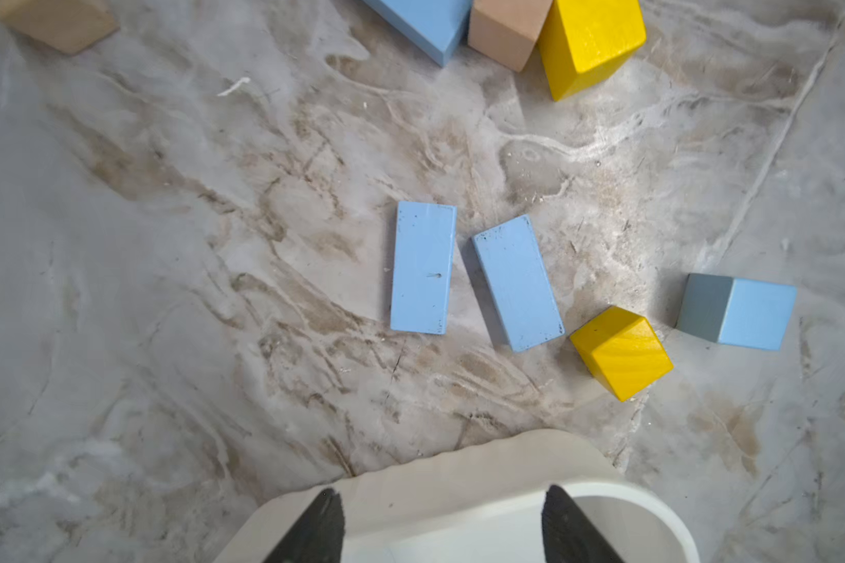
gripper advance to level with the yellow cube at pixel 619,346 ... 7.5 centimetres
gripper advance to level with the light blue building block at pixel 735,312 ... 7.9 centimetres
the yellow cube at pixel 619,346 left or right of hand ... right
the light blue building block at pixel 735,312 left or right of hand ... right
